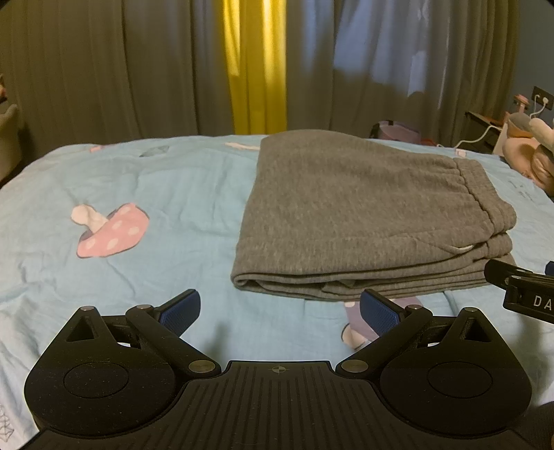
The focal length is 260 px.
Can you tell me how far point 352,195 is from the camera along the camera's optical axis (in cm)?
32.5

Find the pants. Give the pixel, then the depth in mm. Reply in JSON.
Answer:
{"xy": [367, 222], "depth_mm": 286}

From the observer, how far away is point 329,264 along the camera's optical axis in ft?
0.775

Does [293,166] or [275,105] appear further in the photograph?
[275,105]

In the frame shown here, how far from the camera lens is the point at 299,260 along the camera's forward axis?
0.242 m

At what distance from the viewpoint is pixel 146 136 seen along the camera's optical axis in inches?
43.75

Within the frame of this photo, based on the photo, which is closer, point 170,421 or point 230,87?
point 170,421

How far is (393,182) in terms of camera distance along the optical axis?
0.341 meters

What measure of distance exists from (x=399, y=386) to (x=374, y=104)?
1.518 m

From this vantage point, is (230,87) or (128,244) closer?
(128,244)

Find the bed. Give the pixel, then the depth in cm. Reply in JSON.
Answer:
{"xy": [139, 215], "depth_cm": 32.8}

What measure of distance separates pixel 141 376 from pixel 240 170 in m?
0.393

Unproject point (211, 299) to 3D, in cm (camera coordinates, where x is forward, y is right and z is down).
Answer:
(24.7, -6.8, 6.8)

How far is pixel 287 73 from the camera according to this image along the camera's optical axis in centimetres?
105.8

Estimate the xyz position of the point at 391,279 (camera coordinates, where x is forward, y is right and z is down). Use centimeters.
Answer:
(25.0, 11.7, 5.1)

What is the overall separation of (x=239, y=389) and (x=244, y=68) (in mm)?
1287

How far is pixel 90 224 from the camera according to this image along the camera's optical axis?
30.6 centimetres

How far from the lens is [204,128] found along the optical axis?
3.930 feet

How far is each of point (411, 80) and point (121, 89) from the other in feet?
5.062
